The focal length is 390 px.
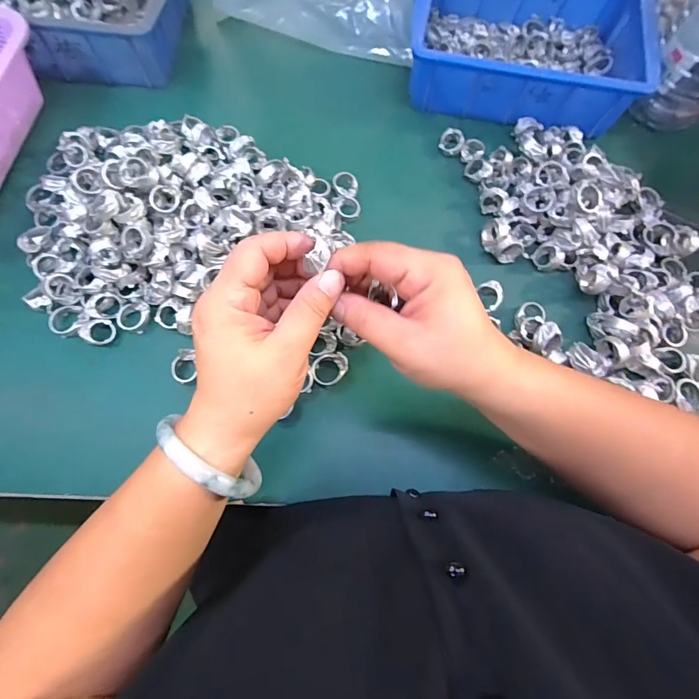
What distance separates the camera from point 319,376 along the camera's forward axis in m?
0.347

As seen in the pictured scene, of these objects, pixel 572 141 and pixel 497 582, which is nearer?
pixel 497 582

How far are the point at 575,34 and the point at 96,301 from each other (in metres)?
0.601

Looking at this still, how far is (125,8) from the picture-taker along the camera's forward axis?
1.464 ft

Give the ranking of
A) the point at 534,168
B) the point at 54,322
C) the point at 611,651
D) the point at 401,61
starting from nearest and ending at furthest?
1. the point at 611,651
2. the point at 54,322
3. the point at 534,168
4. the point at 401,61

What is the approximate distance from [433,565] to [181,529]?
0.436 feet

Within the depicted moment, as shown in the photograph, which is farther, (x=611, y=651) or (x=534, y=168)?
(x=534, y=168)

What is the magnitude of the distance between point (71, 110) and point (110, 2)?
0.536 feet

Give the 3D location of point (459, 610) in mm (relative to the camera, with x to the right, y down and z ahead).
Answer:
(47, 112, 181)

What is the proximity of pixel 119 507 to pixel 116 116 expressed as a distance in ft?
1.383

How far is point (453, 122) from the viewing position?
0.437 m

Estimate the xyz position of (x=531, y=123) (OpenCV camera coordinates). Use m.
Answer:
(0.197, -0.248, 0.418)

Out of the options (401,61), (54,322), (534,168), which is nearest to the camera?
(54,322)

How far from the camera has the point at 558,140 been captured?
418mm

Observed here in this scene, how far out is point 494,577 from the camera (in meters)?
0.191

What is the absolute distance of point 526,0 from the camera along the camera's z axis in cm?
44.4

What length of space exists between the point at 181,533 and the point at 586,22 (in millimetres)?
660

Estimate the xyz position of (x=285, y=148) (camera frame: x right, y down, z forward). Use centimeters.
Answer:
(-7.4, -23.1, 42.9)

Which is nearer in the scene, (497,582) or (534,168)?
(497,582)

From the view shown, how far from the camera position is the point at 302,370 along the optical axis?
0.682ft

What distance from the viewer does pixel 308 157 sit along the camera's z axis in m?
0.426

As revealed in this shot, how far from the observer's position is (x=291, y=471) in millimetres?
333

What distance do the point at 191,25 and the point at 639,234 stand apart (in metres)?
0.570
